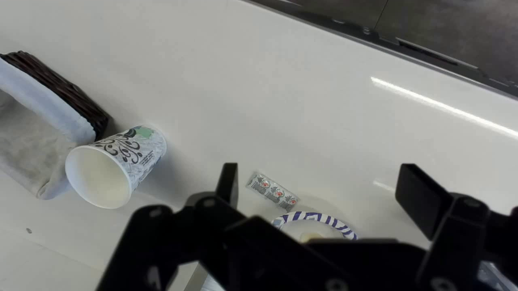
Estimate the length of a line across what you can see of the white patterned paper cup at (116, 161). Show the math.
Real span ≈ 8.0 cm
Endpoints: (108, 137), (129, 197)
Span in the image = √((129 - 108)² + (197 - 137)²) = 64 px
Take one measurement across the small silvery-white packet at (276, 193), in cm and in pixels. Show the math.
Real span ≈ 7.8 cm
Endpoints: (250, 178), (295, 204)
Span in the image = √((295 - 250)² + (204 - 178)²) = 52 px
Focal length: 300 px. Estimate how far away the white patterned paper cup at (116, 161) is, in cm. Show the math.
Distance = focal length × real span / span in the image = 300 × 8.0 / 64 = 37.5 cm
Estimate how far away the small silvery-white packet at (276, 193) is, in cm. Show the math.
Distance = focal length × real span / span in the image = 300 × 7.8 / 52 = 45.0 cm
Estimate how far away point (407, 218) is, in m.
0.414
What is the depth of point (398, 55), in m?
0.344
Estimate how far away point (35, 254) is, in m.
0.618
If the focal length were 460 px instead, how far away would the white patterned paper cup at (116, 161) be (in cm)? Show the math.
Distance = focal length × real span / span in the image = 460 × 8.0 / 64 = 57.5 cm
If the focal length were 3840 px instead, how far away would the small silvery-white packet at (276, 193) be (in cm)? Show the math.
Distance = focal length × real span / span in the image = 3840 × 7.8 / 52 = 576.0 cm
